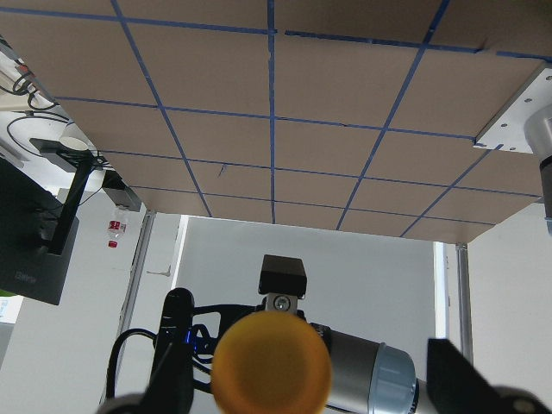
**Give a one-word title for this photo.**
Robotics

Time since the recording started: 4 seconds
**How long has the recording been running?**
The recording has been running for 4 seconds.

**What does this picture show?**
A tilted view of a robot workspace shows a round orange object close to the camera, black and silver robot parts, a dark monitor, and brown panels marked with a grid of blue lines.

**does the camera sit more than 210 cm from the spot at pixel 492,191
True or false?**
False.

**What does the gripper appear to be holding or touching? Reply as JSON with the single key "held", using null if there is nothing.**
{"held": "round orange object"}

**Determine whether the cap at 272,363 or the spot at pixel 157,399 is closer to the camera.**
The spot at pixel 157,399.

**What's the distance between the cap at 272,363 and the spot at pixel 182,296, in centimeters? Round it.**
19 cm.

